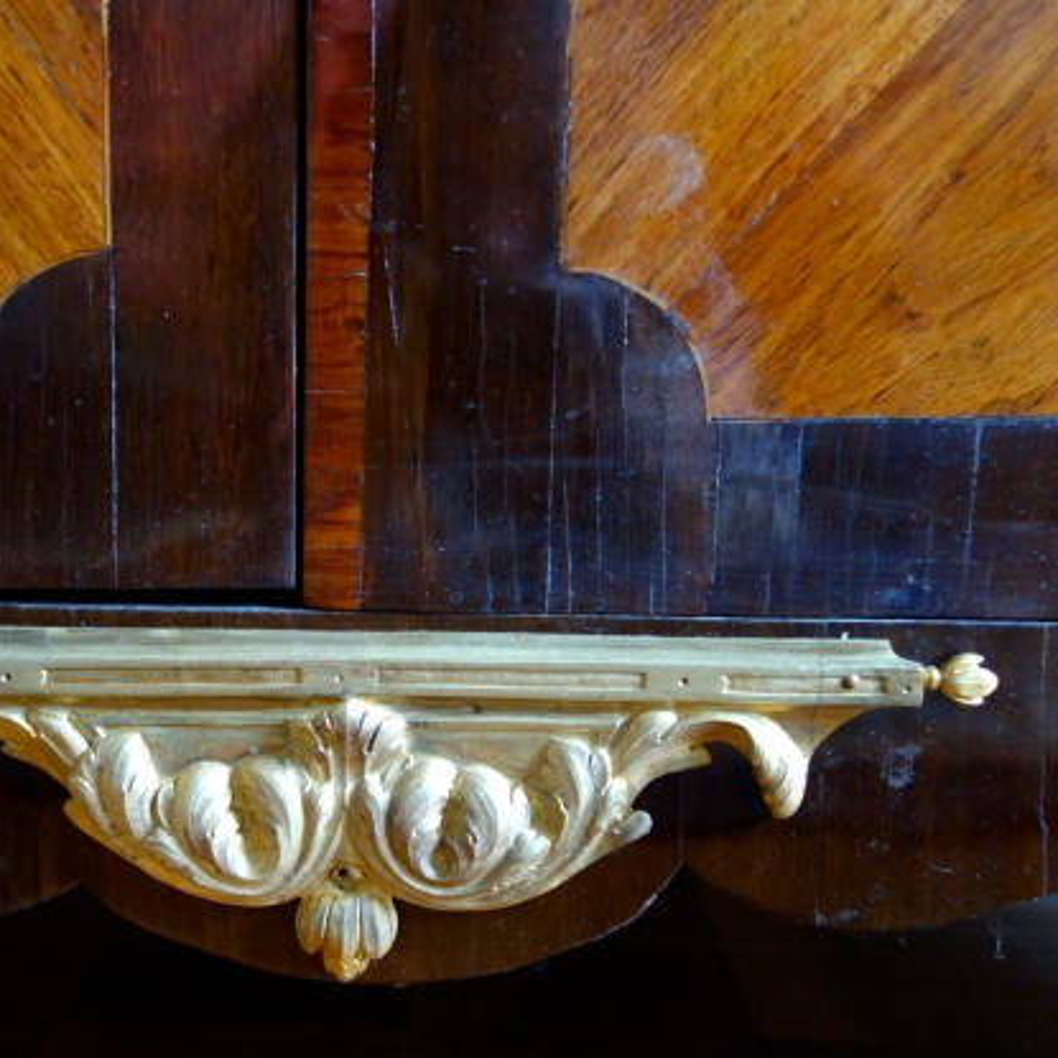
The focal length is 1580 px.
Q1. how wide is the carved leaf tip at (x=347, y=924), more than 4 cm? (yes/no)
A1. No

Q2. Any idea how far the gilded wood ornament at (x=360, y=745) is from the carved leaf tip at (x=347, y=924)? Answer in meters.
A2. About 0.046 m

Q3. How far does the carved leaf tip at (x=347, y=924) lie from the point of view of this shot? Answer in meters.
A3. About 0.366 m

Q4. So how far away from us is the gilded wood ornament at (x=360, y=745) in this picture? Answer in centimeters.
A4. About 35.1 cm

